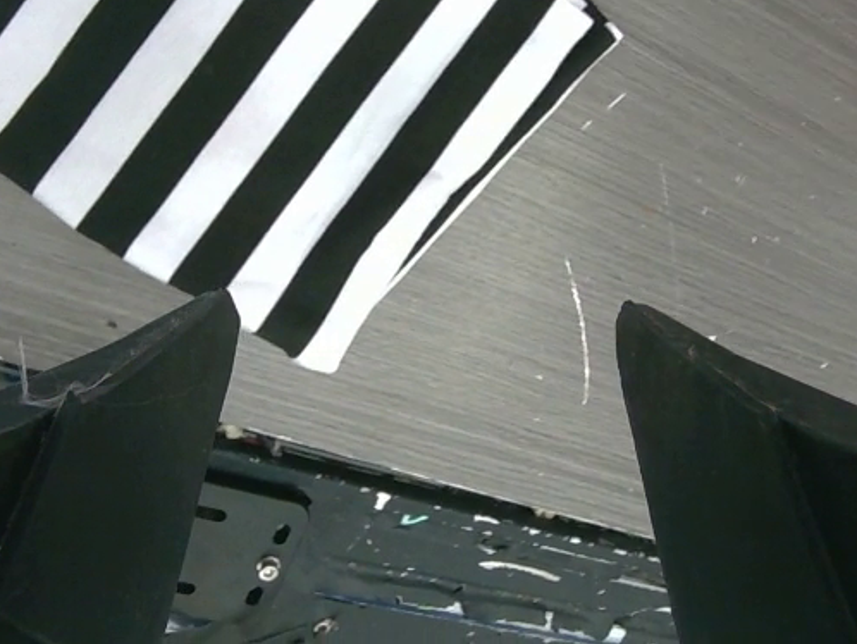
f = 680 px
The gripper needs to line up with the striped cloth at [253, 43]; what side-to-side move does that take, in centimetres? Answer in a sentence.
The side-to-side move that centers the gripper on the striped cloth at [253, 43] is 6.6 cm left.
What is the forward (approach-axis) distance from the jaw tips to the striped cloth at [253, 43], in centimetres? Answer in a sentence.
Along where the gripper points, the separation between its tips and the striped cloth at [253, 43] is 13.1 cm.
